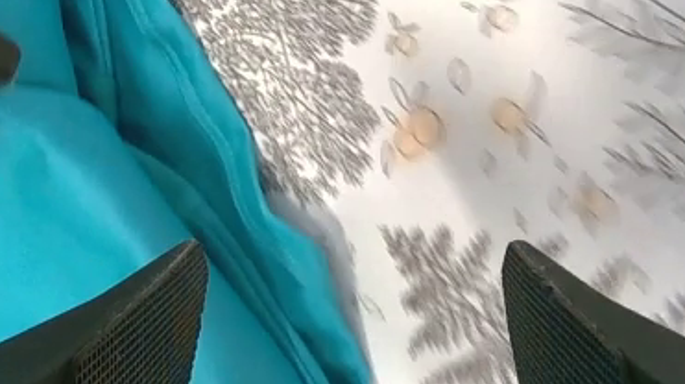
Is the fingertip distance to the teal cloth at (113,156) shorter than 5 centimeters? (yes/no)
No
